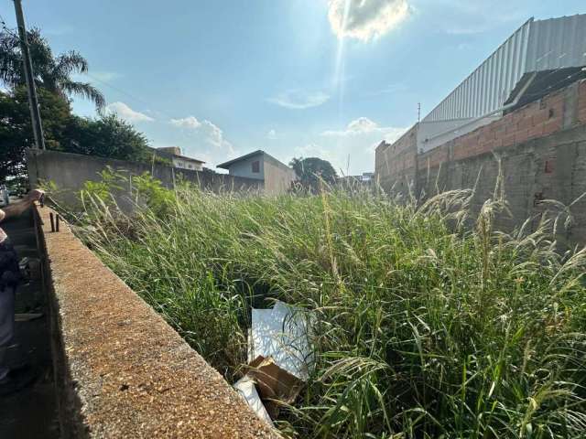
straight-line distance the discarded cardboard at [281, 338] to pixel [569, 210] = 2.87 m
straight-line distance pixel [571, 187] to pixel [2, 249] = 5.55 m
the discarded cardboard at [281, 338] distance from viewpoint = 2.46 m
